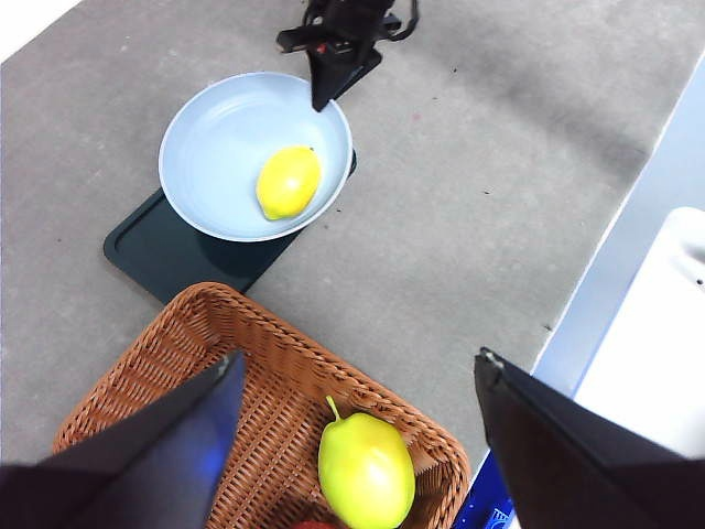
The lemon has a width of 72 millimeters.
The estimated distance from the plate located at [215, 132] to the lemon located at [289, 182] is 152 millimeters.
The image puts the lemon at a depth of 520 millimeters.
